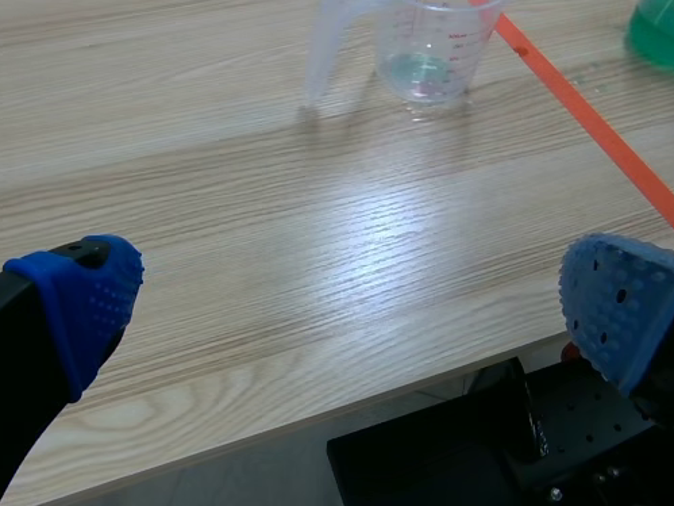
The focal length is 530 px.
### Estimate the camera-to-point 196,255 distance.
31.3 centimeters

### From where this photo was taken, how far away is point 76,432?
25.4 centimeters

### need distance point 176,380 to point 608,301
22.6 centimeters

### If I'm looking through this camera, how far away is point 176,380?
27.1 centimeters

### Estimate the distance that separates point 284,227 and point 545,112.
21.9 centimeters

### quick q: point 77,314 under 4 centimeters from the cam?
Nope

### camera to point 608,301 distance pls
9.5 centimeters

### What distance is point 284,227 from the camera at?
32.8 centimeters

